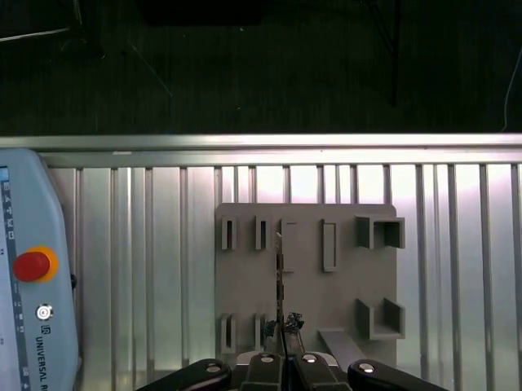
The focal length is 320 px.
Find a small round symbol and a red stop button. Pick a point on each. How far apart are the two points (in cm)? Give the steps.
Small round symbol: pixel (44, 311), depth ≈ 32.6 cm
Red stop button: pixel (31, 266), depth ≈ 30.9 cm
Offset in the image plane ≈ 4.9 cm
Depth offset = 32.6 − 30.9 = 1.7 cm
Straight-line distance = √(offset in the image plane² + depth offset²) = √(4.9² + 1.7²) = 5.2 cm
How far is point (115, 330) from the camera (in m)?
0.363
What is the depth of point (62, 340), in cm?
32.5
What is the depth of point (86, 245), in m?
0.364
